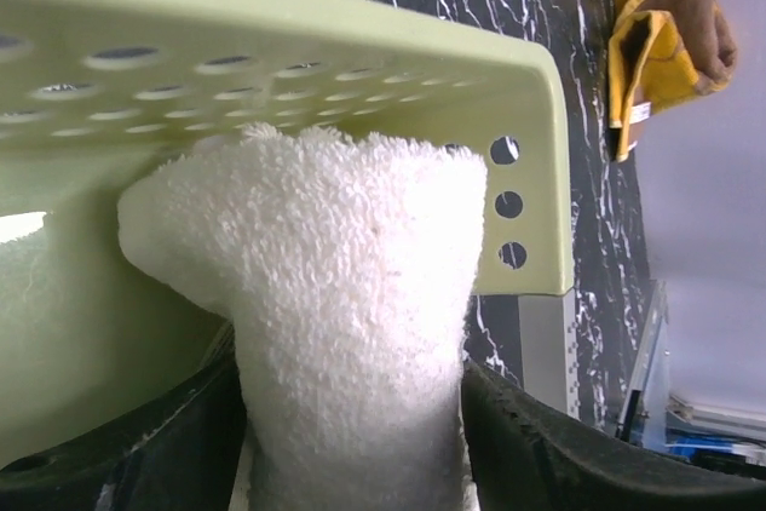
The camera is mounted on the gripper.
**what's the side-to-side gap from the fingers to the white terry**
left: 0.7 cm

